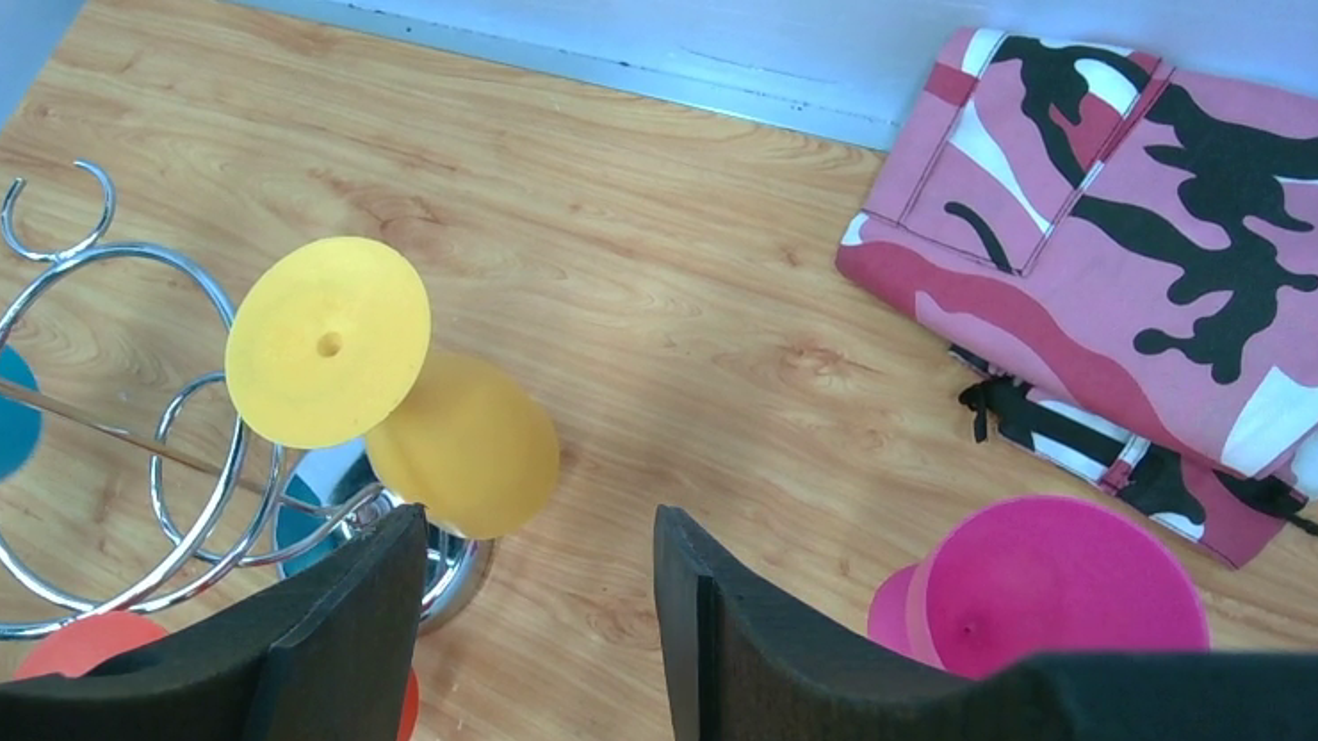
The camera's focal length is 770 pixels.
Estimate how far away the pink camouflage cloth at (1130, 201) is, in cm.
37.9
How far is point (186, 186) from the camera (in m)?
0.619
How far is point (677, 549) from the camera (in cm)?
11.8
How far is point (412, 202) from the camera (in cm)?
56.3
